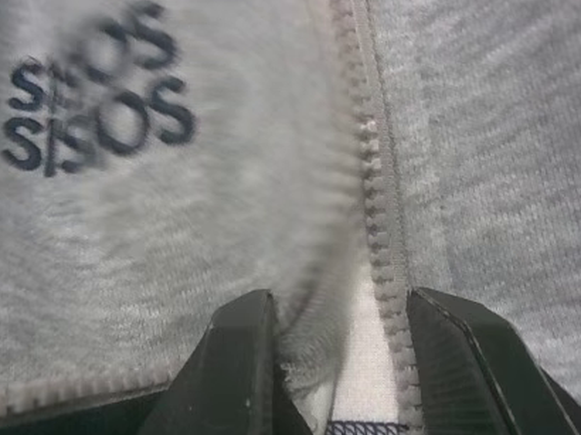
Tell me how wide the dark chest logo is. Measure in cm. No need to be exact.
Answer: I'd say 3 centimetres.
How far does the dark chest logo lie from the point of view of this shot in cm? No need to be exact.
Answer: Maybe 10 centimetres.
